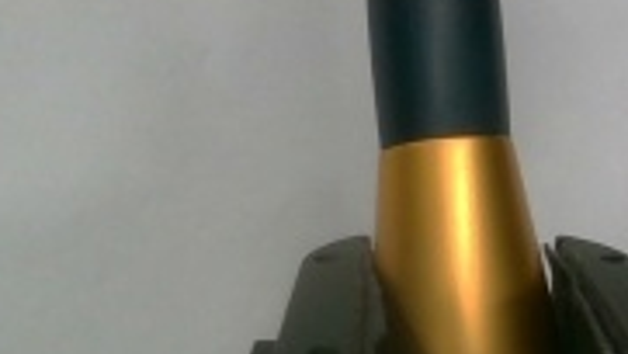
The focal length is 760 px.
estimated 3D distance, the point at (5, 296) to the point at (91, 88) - 0.04 m
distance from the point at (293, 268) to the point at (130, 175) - 0.03 m
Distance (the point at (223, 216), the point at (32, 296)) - 0.04 m
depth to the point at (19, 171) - 0.14 m
